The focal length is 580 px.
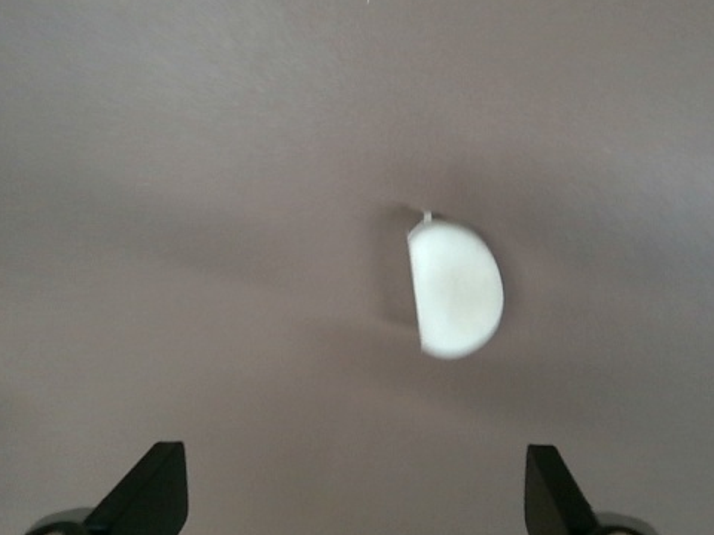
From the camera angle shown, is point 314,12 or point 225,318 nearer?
point 314,12

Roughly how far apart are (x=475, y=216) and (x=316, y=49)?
0.114 meters

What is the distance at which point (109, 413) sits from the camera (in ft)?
1.081

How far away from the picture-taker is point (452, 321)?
0.919 ft

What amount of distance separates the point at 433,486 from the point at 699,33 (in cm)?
27.7

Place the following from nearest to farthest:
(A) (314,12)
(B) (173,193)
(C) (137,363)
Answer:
(A) (314,12) → (B) (173,193) → (C) (137,363)

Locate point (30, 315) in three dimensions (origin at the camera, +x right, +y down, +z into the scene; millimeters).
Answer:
(-175, 26, 319)

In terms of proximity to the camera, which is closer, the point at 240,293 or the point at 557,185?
the point at 557,185

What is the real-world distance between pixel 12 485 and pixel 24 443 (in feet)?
0.094

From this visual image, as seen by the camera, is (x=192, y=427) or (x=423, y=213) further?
(x=192, y=427)

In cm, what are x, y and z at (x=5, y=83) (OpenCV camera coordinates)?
(-17.3, -9.0, 29.1)

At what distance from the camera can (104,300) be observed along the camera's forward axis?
314 mm

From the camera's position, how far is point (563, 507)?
117 millimetres

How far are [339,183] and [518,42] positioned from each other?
0.111m

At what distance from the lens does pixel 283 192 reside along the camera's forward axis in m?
0.296

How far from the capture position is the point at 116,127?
11.53 inches

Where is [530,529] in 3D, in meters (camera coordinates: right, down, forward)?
(0.044, 0.067, 0.144)

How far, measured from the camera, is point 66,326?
0.319 meters

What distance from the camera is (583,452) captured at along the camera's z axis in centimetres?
32.1

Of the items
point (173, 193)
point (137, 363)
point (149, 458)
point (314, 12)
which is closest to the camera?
point (149, 458)

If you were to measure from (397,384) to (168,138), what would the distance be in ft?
0.575

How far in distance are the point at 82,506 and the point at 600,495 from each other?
30.1 cm

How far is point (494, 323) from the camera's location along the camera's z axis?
0.921 ft
